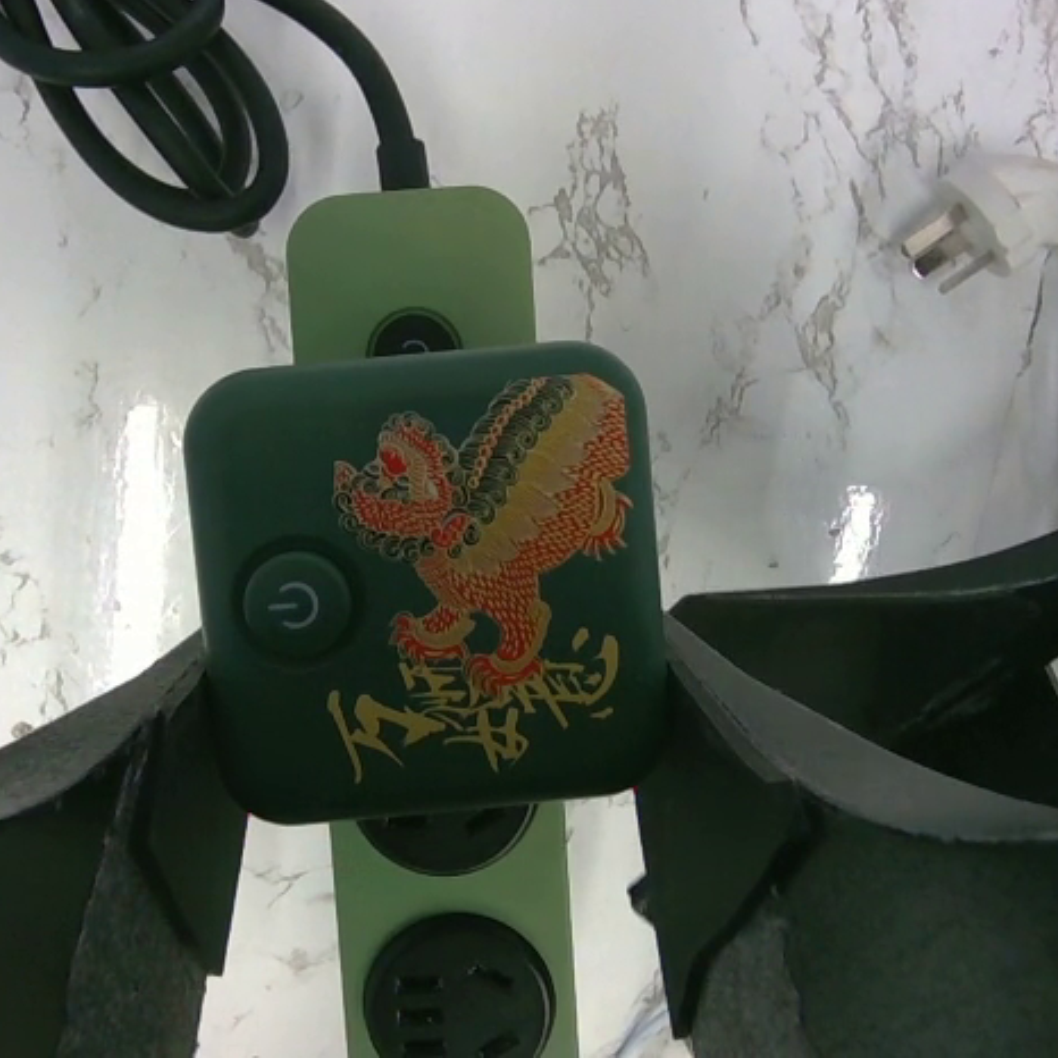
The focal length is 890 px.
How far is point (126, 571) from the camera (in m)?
0.258
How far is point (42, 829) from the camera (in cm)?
6.9
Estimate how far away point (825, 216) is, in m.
0.268
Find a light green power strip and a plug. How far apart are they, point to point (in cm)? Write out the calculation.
Light green power strip: pixel (446, 250), depth ≈ 15.7 cm
Plug: pixel (1015, 207), depth ≈ 24.0 cm
Gap in the image plane ≈ 15.9 cm
Depth gap = 24.0 − 15.7 = 8.3 cm
Straight-line distance = √(gap in the image plane² + depth gap²) = √(15.9² + 8.3²) = 17.9 cm
